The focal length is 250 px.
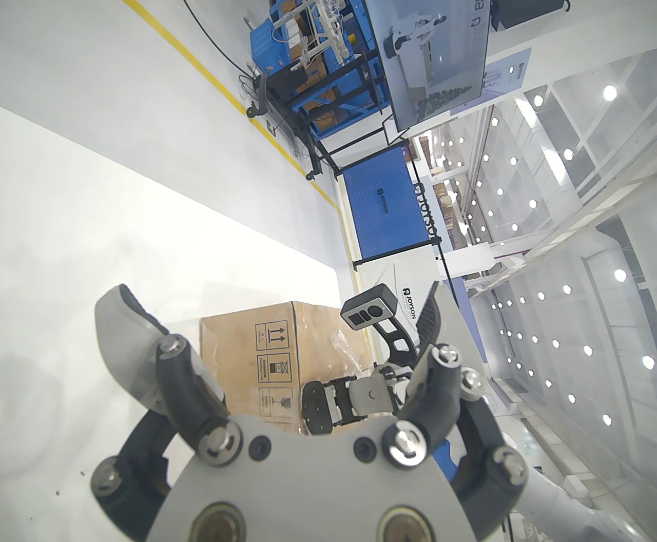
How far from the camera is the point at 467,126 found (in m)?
4.50

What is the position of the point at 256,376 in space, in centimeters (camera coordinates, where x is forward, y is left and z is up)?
(30.2, 7.1, -12.5)

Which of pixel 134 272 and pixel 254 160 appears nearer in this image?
pixel 134 272

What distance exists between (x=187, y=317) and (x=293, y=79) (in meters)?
2.38

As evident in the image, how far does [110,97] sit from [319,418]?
139.5cm

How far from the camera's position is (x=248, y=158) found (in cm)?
174.3

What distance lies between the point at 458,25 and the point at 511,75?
5.165 ft

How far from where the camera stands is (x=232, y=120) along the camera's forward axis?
1.68 metres

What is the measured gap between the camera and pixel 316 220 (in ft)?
8.66

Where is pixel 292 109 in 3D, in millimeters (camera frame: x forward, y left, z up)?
(2314, 206, 1593)

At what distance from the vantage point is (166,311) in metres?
0.32

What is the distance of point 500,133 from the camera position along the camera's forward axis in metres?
4.33

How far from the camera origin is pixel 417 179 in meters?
3.17

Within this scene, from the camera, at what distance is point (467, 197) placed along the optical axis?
5702 millimetres

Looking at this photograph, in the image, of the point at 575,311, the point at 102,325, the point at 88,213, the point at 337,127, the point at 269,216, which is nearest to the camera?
the point at 102,325

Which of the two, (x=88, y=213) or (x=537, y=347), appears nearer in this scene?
(x=88, y=213)

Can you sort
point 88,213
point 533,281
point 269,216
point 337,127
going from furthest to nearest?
point 533,281
point 337,127
point 269,216
point 88,213

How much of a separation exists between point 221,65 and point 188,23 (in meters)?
0.30

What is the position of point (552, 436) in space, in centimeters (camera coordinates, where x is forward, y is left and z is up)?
(440.0, -470.9, -317.1)

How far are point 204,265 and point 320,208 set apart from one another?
8.466 ft

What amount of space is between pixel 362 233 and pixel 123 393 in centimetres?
337.1

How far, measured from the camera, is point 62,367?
0.22 meters

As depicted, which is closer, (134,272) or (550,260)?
(134,272)
